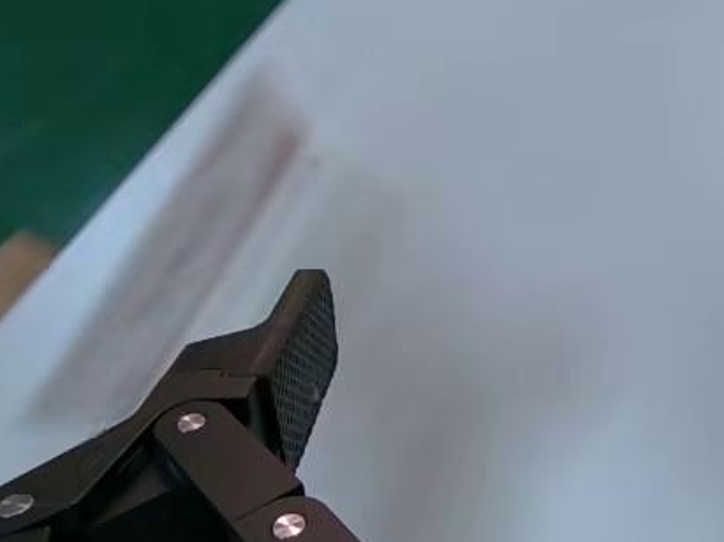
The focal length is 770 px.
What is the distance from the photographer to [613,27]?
0.432 m

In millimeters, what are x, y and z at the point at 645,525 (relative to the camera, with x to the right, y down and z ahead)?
(140, 127, 365)

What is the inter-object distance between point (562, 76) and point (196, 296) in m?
0.234

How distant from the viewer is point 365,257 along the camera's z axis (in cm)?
41.2

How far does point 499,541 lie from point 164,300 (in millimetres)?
207

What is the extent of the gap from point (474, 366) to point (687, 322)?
0.117 m

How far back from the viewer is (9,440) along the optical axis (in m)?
0.419

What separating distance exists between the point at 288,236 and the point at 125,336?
0.095 m

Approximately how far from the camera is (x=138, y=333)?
42.0 cm

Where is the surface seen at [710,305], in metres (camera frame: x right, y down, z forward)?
(0.187, 0.019, 0.388)

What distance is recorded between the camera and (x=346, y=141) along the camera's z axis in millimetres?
428

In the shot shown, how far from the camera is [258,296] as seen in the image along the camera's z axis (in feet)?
1.355

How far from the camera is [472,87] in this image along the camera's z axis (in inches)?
16.93

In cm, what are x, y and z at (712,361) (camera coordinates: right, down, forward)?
(18.3, 4.8, 37.8)

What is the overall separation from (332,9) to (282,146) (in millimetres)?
89

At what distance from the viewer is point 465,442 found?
0.384 metres

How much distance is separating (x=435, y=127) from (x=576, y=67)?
0.091 meters

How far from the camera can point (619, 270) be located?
397 mm
